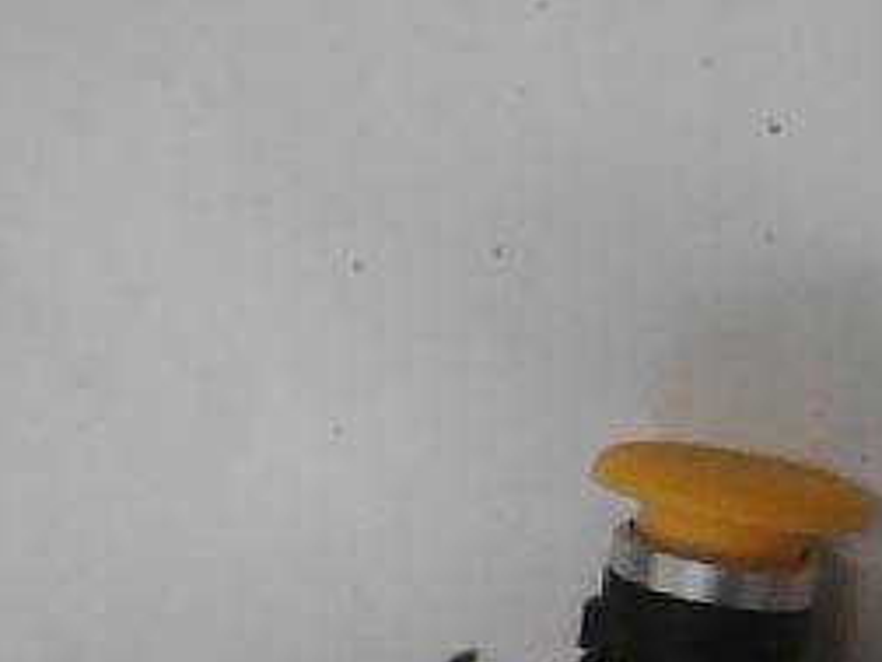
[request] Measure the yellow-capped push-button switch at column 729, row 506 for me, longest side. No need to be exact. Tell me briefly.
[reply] It comes to about 3 centimeters.
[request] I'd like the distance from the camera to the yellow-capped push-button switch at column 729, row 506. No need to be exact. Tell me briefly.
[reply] 23 centimeters or so.
